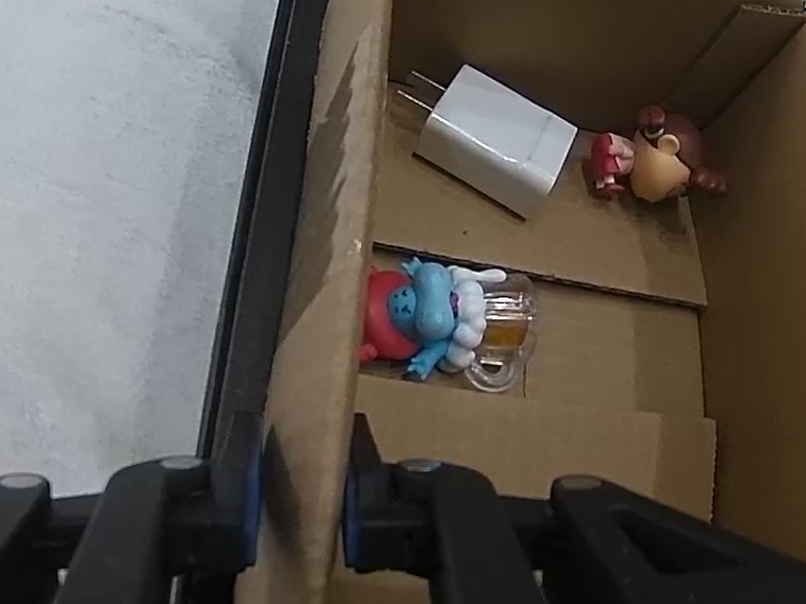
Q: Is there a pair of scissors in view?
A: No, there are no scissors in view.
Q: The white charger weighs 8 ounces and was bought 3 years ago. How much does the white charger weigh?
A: 8 ounces
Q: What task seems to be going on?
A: Gripping or moving a cardboard box
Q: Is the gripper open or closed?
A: The gripper is partly open, with its fingers on either side of a cardboard wall.
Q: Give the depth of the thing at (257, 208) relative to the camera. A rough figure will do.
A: 23 cm
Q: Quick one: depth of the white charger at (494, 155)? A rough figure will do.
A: 23 cm
